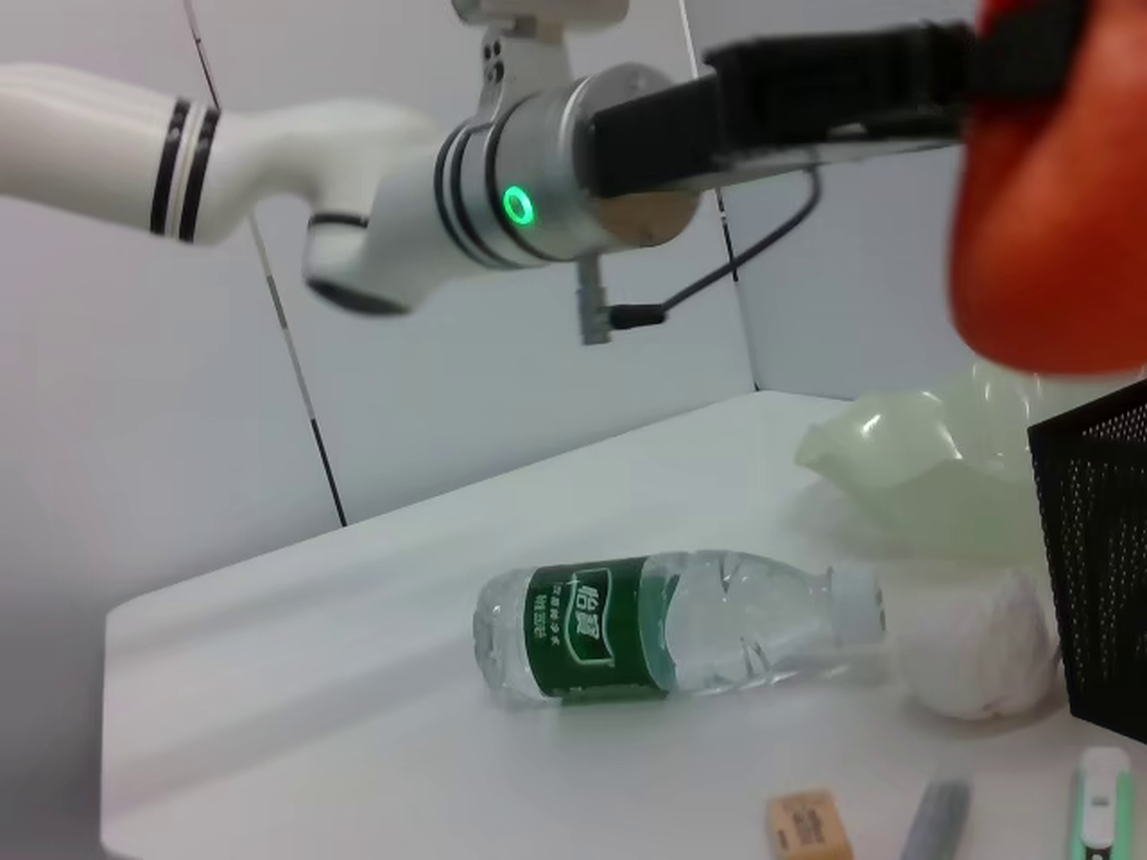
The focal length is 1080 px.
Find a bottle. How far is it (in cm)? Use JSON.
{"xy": [674, 622], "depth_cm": 45.0}
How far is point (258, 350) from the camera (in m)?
0.89
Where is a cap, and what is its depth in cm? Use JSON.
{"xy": [853, 592], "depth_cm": 44.1}
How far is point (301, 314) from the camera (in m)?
0.89
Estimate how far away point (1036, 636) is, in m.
0.40
